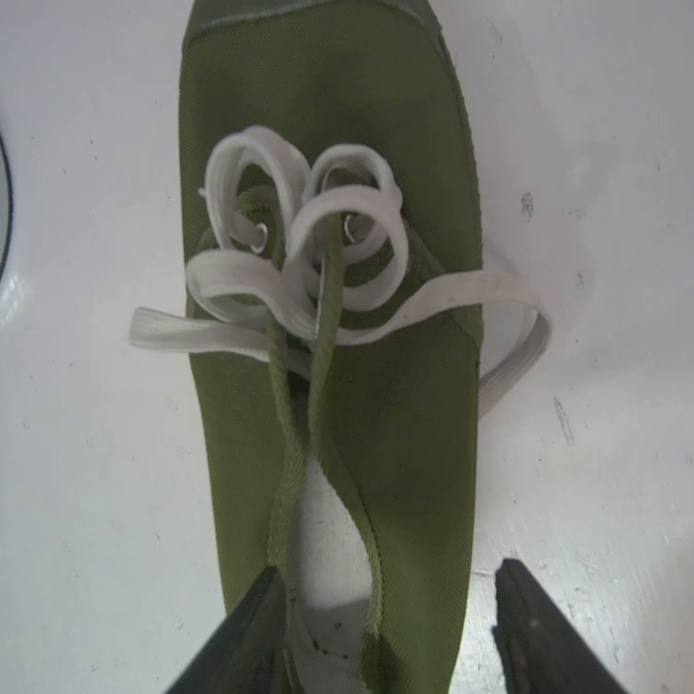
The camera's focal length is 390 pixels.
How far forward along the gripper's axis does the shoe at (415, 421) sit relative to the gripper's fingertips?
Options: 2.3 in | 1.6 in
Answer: 1.6 in
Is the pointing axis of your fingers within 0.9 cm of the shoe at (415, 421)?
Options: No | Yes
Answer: No
